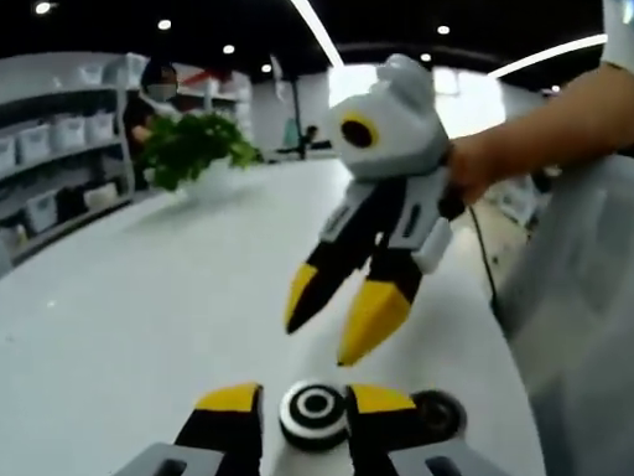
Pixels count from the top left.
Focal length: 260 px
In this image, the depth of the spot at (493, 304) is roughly 0.228 meters.
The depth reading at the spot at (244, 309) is 0.244 meters.
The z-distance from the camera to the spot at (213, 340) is 0.201 meters.
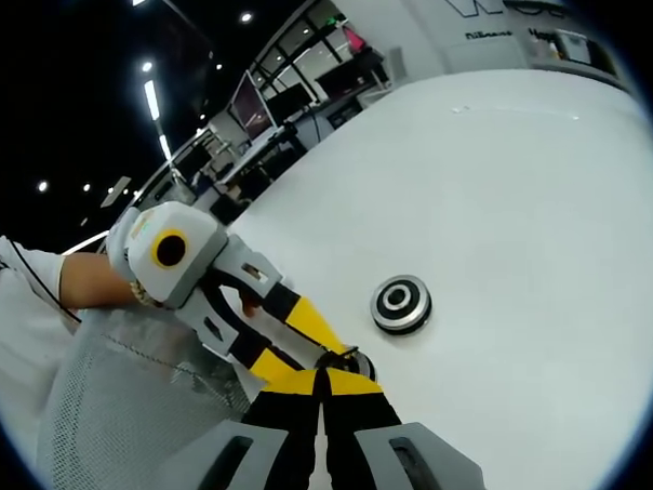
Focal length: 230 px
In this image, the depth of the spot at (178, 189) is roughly 4.495 meters.
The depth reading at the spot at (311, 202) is 0.384 meters.
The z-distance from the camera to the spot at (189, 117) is 3.695 meters.
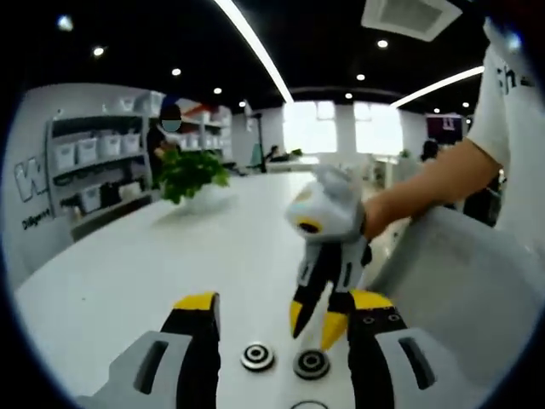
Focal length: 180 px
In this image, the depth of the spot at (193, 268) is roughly 0.376 meters.
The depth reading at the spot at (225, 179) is 0.794 meters.
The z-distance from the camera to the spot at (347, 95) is 4.104 meters.
